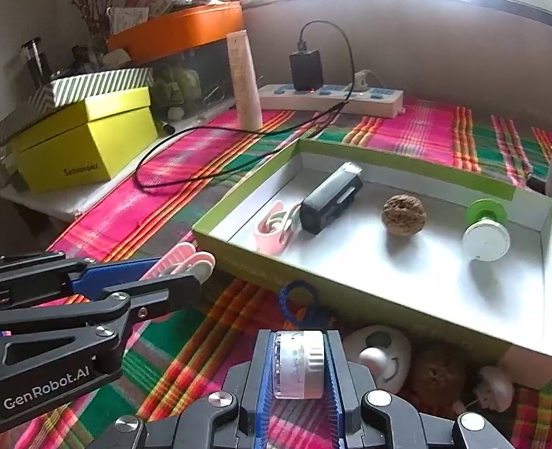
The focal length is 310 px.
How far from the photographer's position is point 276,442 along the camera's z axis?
4.77 inches

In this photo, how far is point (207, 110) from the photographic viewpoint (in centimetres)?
56.8

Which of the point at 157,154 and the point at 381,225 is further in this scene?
the point at 157,154

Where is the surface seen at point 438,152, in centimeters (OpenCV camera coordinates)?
(17.9, -8.5, 30.6)

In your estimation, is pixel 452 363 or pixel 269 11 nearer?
pixel 452 363

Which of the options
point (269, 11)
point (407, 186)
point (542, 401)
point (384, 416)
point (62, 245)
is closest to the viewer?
point (384, 416)

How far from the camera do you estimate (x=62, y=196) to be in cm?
41.5

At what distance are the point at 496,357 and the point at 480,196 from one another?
5.75 inches

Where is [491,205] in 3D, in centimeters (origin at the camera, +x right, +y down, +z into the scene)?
(15.1, -1.8, 18.0)

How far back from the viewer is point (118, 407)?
0.145 m

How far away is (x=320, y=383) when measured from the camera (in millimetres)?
96

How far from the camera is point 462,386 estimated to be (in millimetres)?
110

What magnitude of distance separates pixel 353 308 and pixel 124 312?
0.109 metres

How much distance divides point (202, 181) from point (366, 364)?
265 millimetres

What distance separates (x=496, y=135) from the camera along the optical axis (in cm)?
33.9

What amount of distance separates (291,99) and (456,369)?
44.5 centimetres

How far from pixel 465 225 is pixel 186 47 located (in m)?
0.507

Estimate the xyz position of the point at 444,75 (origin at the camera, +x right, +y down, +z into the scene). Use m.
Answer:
(0.294, -0.280, 0.451)

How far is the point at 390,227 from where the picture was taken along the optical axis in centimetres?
20.6

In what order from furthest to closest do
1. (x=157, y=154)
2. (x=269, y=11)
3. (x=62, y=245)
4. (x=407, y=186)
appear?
1. (x=269, y=11)
2. (x=157, y=154)
3. (x=62, y=245)
4. (x=407, y=186)

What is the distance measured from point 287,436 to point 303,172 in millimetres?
235

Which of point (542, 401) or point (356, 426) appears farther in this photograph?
point (542, 401)

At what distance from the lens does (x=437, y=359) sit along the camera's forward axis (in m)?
0.118
